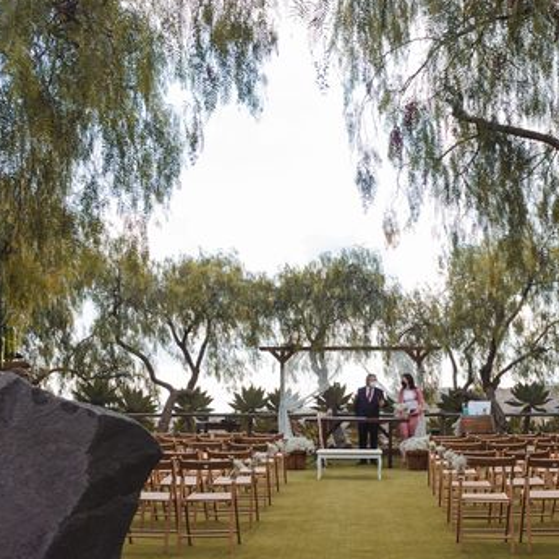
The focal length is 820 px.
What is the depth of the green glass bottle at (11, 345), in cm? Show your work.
Endpoints: (11, 326), (10, 361)
Actual size ≈ 18.2 cm
Size in the image = √((11 - 10)² + (361 - 326)²) = 35 px
Distance = focal length · actual size / size in the image = 820 · 18.2 / 35 = 426.4 cm
